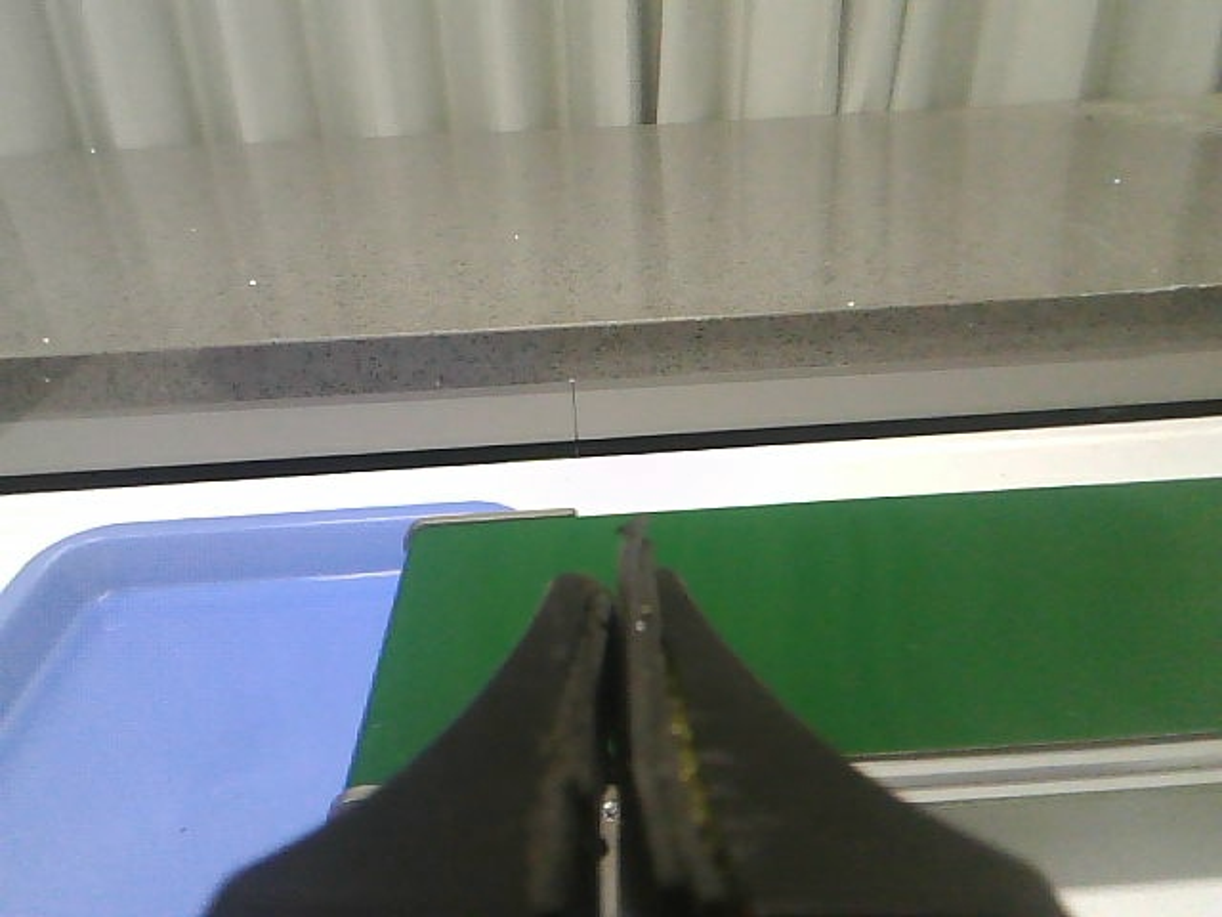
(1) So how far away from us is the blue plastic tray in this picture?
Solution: 43.0 cm.
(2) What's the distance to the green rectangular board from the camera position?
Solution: 36.3 cm.
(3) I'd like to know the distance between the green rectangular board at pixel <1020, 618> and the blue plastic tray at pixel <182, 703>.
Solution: 36.1 cm.
